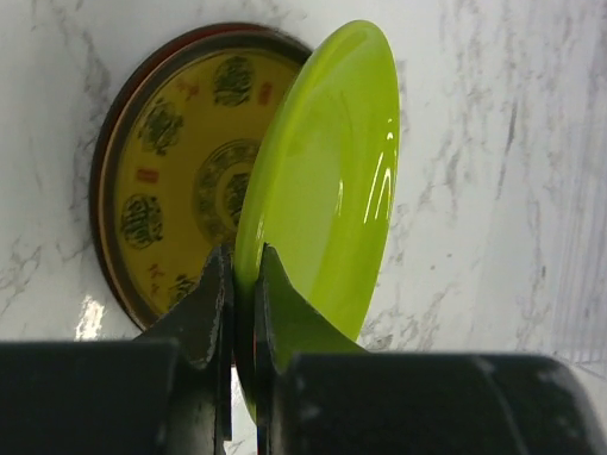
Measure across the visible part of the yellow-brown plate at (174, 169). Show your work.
Real span ≈ 12.7 cm
Edge pixels: (119, 301), (233, 23)
Span in the image = √((233 − 119)² + (301 − 23)²) = 300 px
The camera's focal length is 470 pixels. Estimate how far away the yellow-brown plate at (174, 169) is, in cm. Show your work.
Distance = focal length × real span ÷ span in the image = 470 × 12.7 ÷ 300 = 19.9 cm
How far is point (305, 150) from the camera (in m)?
0.179
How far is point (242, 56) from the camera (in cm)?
21.1
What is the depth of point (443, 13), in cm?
32.6
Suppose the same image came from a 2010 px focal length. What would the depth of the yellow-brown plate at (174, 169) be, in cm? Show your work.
Distance = focal length × real span ÷ span in the image = 2010 × 12.7 ÷ 300 = 85.1 cm
